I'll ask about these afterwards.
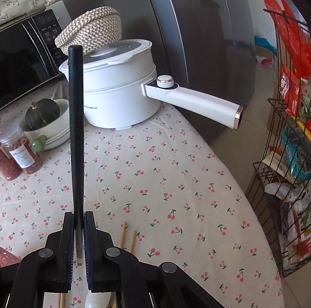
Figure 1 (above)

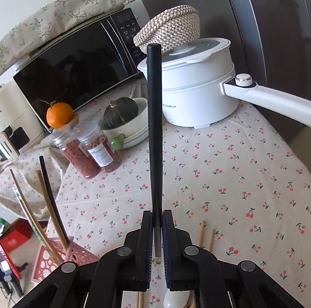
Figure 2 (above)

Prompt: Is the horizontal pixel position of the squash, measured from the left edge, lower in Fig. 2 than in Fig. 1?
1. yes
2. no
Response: 2.

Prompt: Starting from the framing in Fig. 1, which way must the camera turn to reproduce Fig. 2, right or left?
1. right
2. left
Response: 2.

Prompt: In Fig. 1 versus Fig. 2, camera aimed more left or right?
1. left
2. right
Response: 2.

